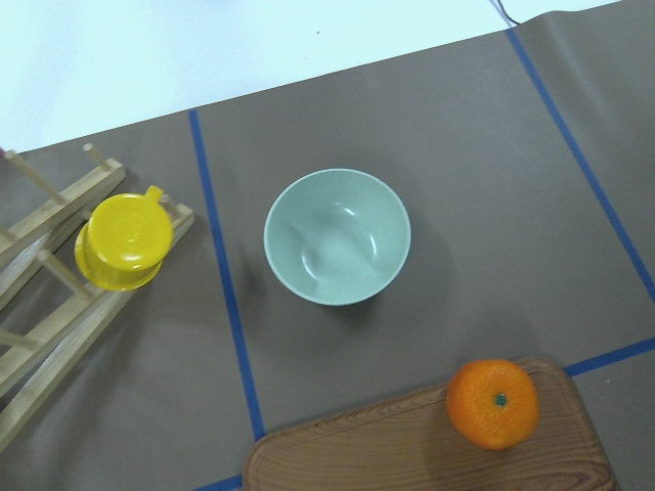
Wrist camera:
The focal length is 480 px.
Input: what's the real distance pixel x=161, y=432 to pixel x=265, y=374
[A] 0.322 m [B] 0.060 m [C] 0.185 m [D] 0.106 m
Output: D
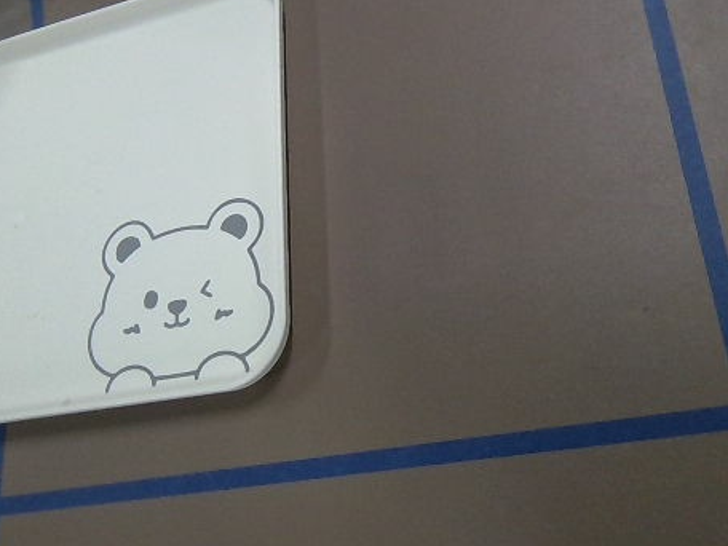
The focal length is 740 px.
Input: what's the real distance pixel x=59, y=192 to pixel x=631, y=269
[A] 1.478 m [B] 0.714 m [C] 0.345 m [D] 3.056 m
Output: C
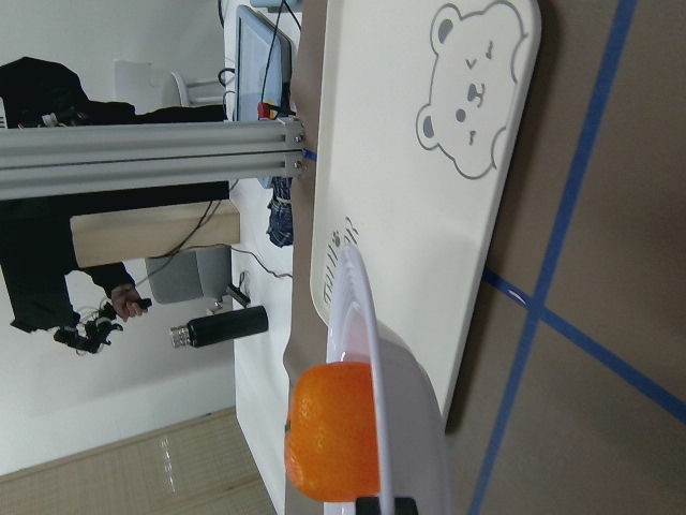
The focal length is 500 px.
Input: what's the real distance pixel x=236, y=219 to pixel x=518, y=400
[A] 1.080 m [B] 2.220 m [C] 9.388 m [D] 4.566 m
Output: A
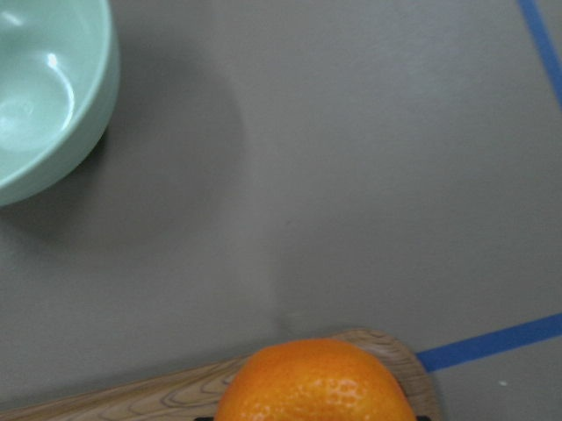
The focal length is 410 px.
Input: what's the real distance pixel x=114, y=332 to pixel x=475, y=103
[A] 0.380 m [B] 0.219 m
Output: B
